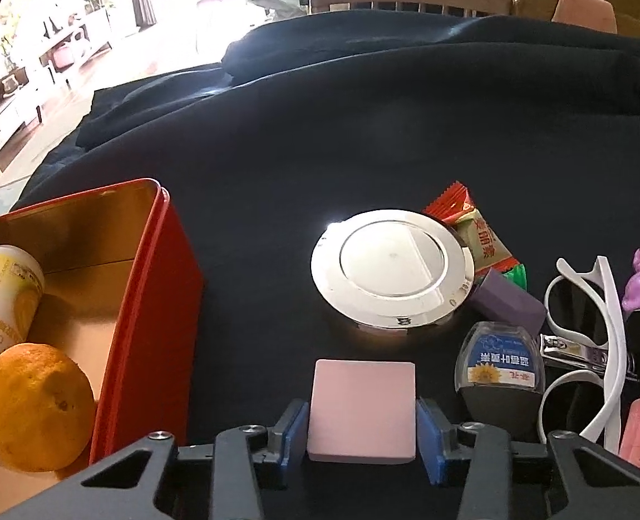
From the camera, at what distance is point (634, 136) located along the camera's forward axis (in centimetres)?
28.6

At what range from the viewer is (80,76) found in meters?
3.05

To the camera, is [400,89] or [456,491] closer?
[456,491]

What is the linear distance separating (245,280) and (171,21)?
464.4 cm

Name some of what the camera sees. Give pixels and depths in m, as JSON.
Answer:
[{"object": "pink square block", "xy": [362, 411], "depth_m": 0.149}, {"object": "red tin", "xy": [155, 328], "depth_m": 0.151}, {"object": "silver round lid", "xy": [394, 278], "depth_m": 0.180}, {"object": "dark-clothed counter", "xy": [478, 150], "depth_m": 0.277}]

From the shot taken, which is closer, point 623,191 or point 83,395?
point 83,395

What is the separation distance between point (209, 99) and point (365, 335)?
0.675ft

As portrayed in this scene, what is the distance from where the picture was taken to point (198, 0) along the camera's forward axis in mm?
2608

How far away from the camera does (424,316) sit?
0.543ft

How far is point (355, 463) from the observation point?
0.15 meters

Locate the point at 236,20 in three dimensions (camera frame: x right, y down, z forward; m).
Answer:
(-0.682, -1.880, 2.836)

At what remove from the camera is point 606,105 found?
306 millimetres

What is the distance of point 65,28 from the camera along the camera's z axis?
8.970 ft

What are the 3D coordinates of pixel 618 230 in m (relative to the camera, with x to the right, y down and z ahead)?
(0.192, -0.025, 0.221)

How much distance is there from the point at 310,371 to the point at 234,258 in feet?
0.27

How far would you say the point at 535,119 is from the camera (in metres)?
0.30

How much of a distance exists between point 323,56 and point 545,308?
0.29 m

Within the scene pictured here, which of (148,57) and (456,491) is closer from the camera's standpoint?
(456,491)
